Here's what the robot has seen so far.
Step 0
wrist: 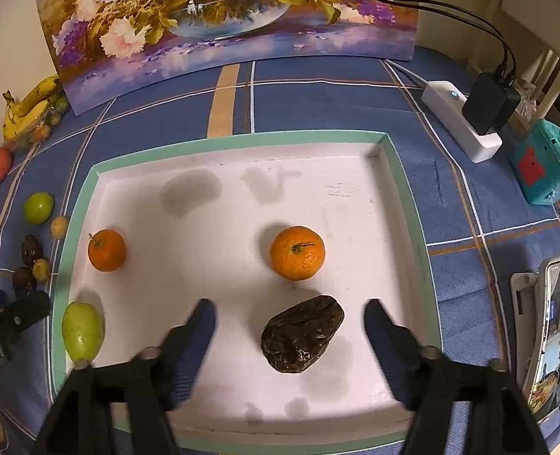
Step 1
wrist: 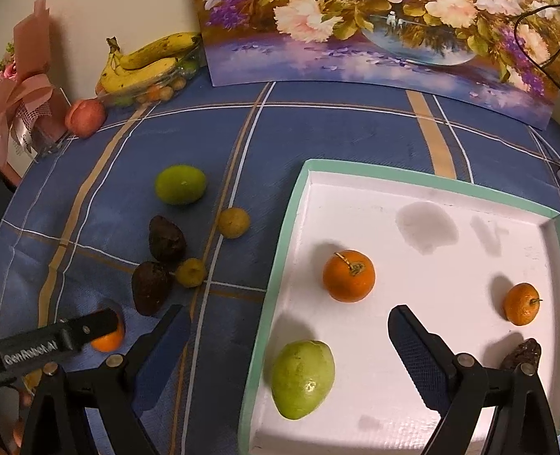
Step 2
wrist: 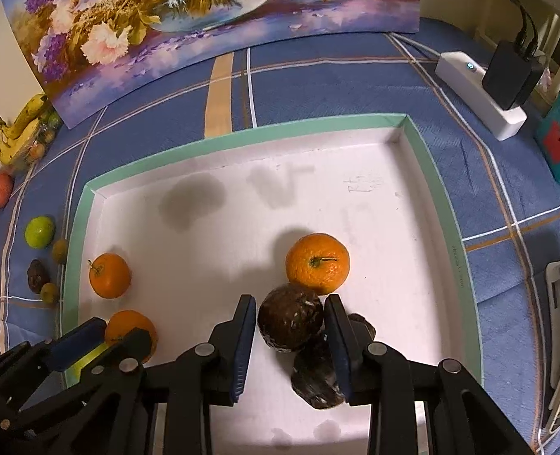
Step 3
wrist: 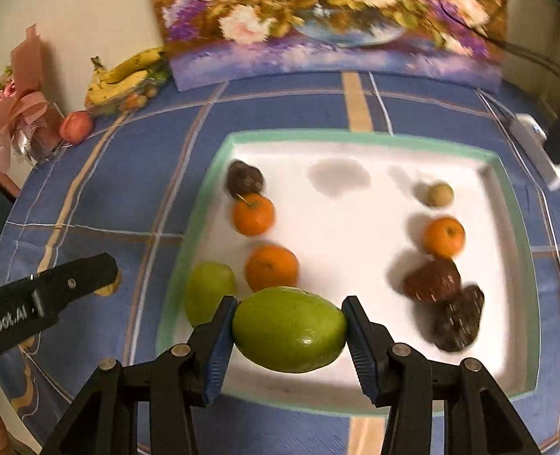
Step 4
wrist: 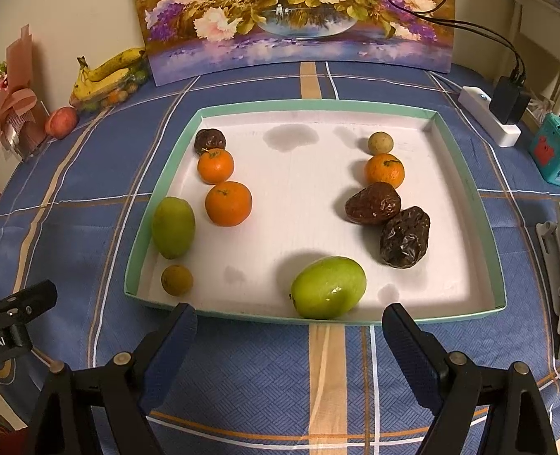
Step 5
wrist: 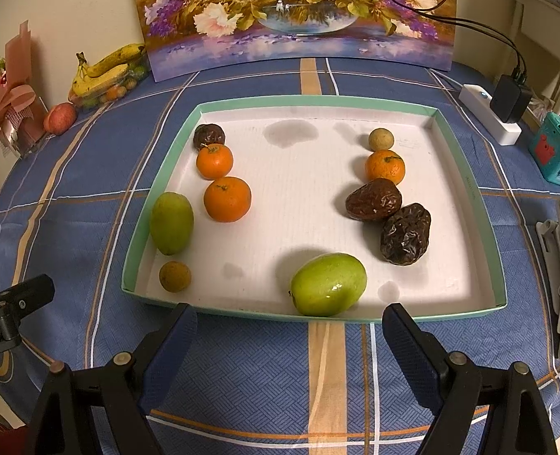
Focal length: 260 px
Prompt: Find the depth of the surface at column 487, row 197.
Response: The camera is separated from the surface at column 487, row 197 by 20.1 cm.

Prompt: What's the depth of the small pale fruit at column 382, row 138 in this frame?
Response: The depth at the small pale fruit at column 382, row 138 is 22.3 cm.

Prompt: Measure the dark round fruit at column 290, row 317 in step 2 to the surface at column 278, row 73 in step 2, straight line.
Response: The 3D distance between the dark round fruit at column 290, row 317 in step 2 and the surface at column 278, row 73 in step 2 comes to 24.0 cm.

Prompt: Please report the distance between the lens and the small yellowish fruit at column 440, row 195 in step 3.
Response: The range from the camera to the small yellowish fruit at column 440, row 195 in step 3 is 18.5 cm.

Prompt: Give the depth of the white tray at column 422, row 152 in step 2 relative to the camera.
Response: The picture puts the white tray at column 422, row 152 in step 2 at a depth of 15.0 cm.

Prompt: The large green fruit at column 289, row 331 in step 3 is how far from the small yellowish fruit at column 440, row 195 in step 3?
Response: The Euclidean distance from the small yellowish fruit at column 440, row 195 in step 3 to the large green fruit at column 289, row 331 in step 3 measures 17.6 cm.

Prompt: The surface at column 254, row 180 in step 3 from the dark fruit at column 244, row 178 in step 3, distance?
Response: The real-world distance between the surface at column 254, row 180 in step 3 and the dark fruit at column 244, row 178 in step 3 is approximately 0.8 cm.

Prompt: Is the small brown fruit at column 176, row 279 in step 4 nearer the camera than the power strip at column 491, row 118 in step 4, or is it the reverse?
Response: In the depth comparison of the small brown fruit at column 176, row 279 in step 4 and the power strip at column 491, row 118 in step 4, the closer one is the small brown fruit.

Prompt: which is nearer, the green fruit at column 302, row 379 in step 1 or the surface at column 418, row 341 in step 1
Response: Of the two, the green fruit at column 302, row 379 in step 1 and the surface at column 418, row 341 in step 1, the one nearest the camera is the surface at column 418, row 341 in step 1.

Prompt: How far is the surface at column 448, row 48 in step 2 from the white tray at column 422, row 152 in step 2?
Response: The straight-line distance between the surface at column 448, row 48 in step 2 and the white tray at column 422, row 152 in step 2 is 26.9 cm.

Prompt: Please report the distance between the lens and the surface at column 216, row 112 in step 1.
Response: The surface at column 216, row 112 in step 1 has a depth from the camera of 30.5 cm.

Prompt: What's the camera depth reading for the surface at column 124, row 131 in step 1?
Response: The camera is separated from the surface at column 124, row 131 in step 1 by 33.1 cm.

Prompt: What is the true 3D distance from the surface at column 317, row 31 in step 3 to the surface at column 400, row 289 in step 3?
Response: distance from the surface at column 317, row 31 in step 3 to the surface at column 400, row 289 in step 3 is roughly 36.5 cm

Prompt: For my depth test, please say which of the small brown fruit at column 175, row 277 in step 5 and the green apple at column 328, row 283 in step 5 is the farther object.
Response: Given the small brown fruit at column 175, row 277 in step 5 and the green apple at column 328, row 283 in step 5, the farther one from the lens is the small brown fruit.

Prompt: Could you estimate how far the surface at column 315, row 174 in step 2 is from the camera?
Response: Seen from the camera, the surface at column 315, row 174 in step 2 lies at a depth of 18.3 cm.

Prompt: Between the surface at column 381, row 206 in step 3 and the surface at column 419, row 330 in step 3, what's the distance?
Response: The surface at column 381, row 206 in step 3 and the surface at column 419, row 330 in step 3 sit about 11.0 cm from each other.

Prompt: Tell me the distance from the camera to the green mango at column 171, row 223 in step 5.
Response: The estimated depth of the green mango at column 171, row 223 in step 5 from the camera is 18.3 cm.

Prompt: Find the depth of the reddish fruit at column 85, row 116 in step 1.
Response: The depth of the reddish fruit at column 85, row 116 in step 1 is 32.7 cm.

